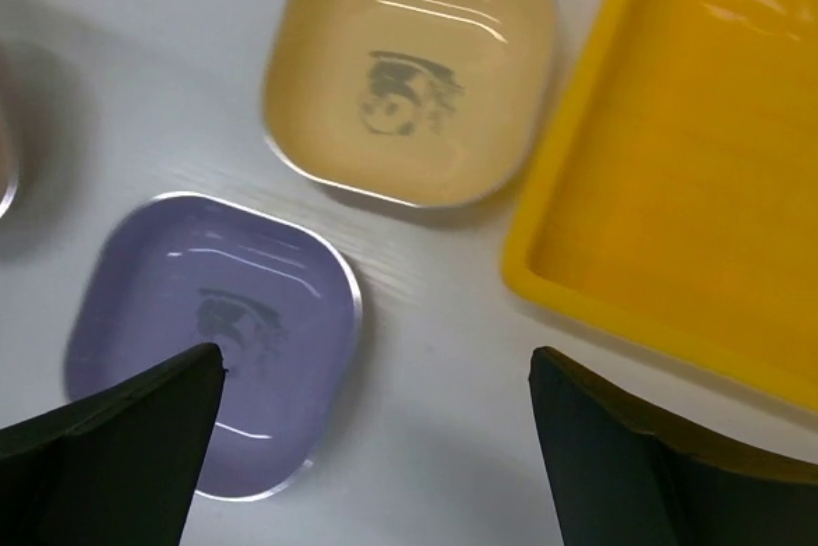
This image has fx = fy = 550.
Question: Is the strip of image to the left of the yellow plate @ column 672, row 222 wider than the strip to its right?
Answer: Yes

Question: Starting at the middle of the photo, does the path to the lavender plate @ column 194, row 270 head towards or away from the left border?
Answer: Towards

